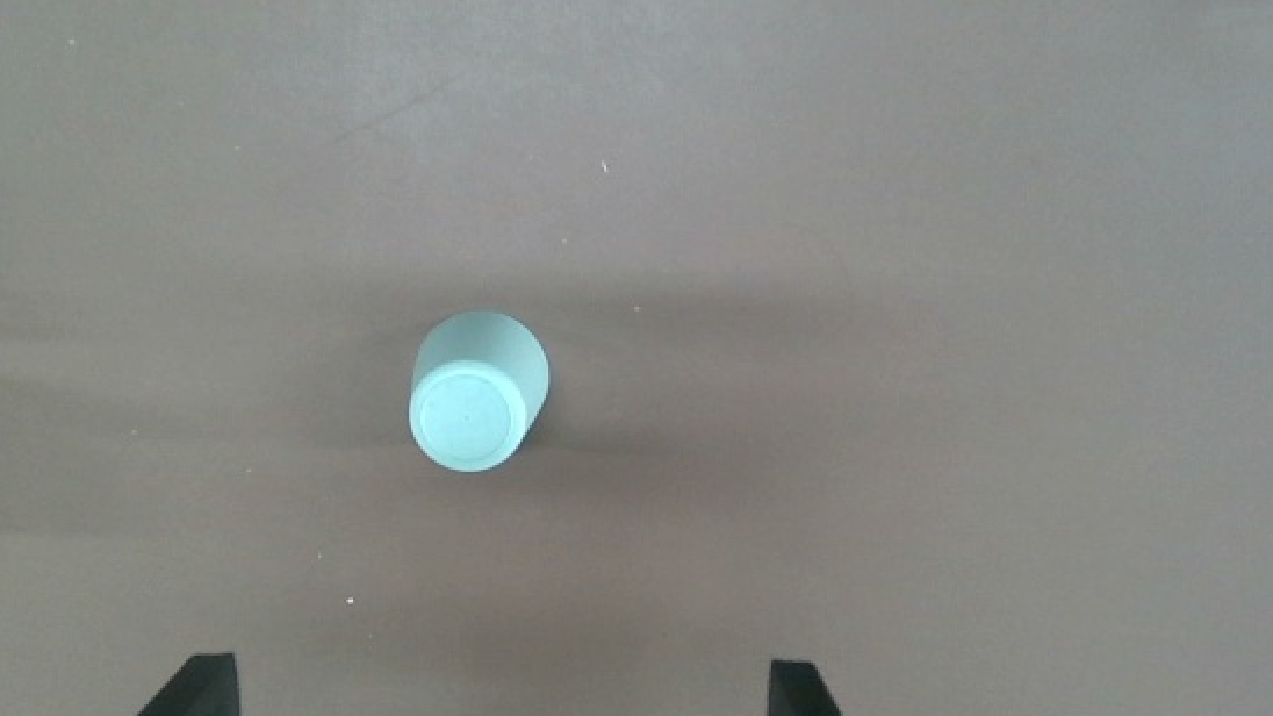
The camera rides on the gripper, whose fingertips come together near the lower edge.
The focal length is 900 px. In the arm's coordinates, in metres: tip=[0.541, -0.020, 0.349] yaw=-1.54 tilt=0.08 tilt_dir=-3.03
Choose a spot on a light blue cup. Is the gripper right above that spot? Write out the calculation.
Light blue cup: at (482, 375)
Spot straight below the gripper: (542, 335)
Error right in the picture ~ -0.027 m
Error up in the picture ~ -0.003 m
Picture right, in the arm's axes = (cos(yaw), sin(yaw)) = (cos(-1.54), sin(-1.54)) = (0.031, -1.000)
Picture up, in the arm's axes = (-sin(yaw), cos(yaw)) = (1.000, 0.031)
Move = error right * picture right + error up * picture up = -0.027 * (0.031, -1.000) + (-0.003) * (1.000, 0.031) = (-0.004, 0.027) m
Target = tip + move = (0.541, -0.020) + (-0.004, 0.027) = (0.537, 0.007) m
Distance to move = sqrt((-0.004)**2 + 0.027**2) = 0.027 m
Lined up (within 0.02 m)? 0.027 >= 0.02, so no
